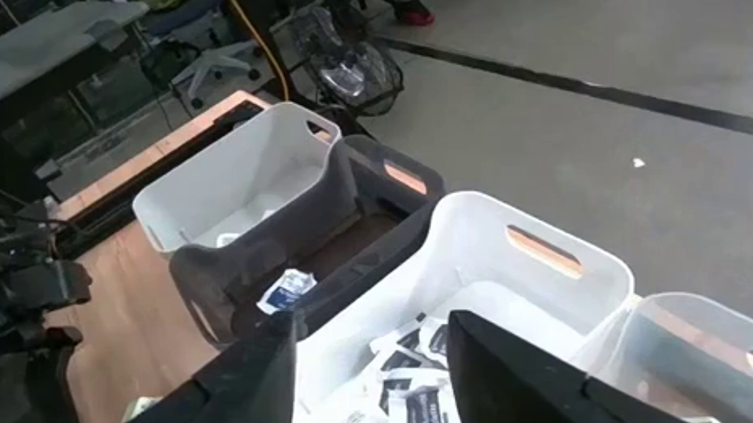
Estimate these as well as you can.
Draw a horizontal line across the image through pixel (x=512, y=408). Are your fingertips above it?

Yes

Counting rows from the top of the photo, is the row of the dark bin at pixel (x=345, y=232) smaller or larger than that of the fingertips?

Smaller

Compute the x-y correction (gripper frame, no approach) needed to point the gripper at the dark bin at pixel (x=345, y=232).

Right by 0.4 cm and down by 11.2 cm

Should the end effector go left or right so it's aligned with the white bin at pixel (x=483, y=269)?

Right

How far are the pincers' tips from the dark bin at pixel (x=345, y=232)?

~38.2 cm

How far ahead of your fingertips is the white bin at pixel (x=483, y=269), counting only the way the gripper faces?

~24.8 cm

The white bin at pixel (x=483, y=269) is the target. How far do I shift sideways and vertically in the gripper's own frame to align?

Right by 10.0 cm and down by 9.7 cm

